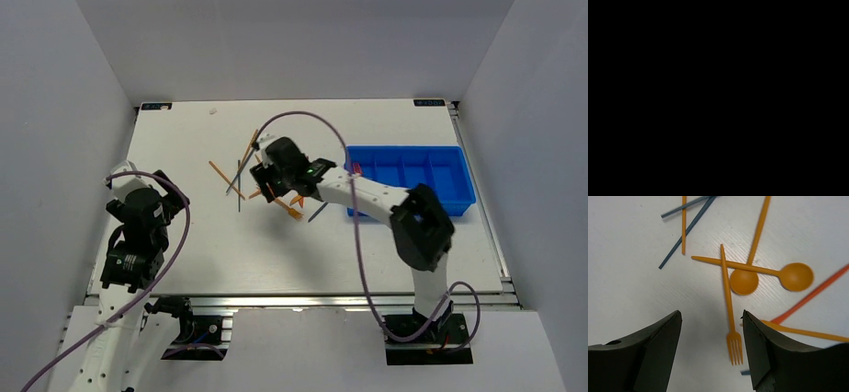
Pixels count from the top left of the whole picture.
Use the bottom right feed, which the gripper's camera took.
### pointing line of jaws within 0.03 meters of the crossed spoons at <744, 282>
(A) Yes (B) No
B

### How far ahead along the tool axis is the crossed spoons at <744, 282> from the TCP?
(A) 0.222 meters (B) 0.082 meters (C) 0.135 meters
B

